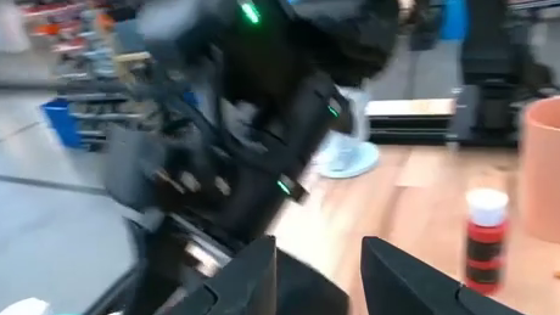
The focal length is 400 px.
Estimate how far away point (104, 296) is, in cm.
45.6
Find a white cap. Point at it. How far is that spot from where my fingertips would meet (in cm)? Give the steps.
Where the fingertips would meet: at (321, 257), depth ≈ 11.0 cm
White cap: at (488, 201), depth ≈ 32.1 cm
Ahead = object depth - fingertip depth = 32.1 - 11.0 = 21.1 cm
Right of the fingertips ≈ 15.7 cm
Down from the fingertips ≈ -0.9 cm
Distance = √(ahead² + right² + down²) = √(21.1² + 15.7² + (-0.9)²) = 26.3 cm
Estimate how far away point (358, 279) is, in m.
0.41
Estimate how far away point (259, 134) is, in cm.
20.5
